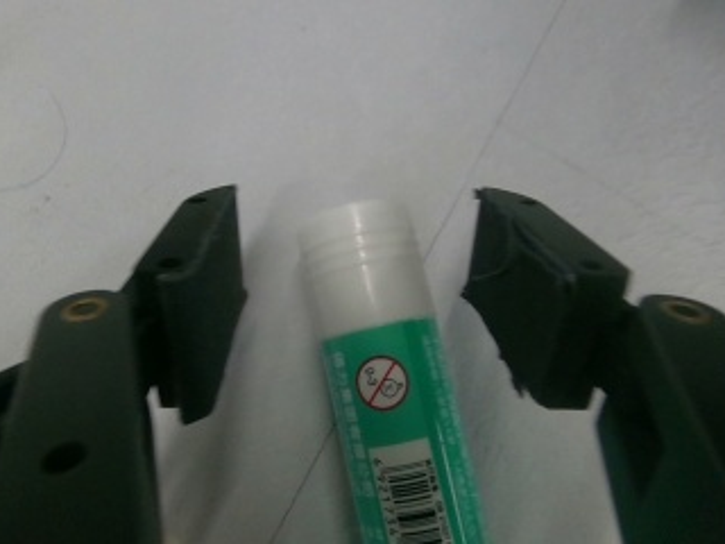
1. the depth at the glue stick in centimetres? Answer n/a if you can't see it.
The glue stick sits about 9 cm away.
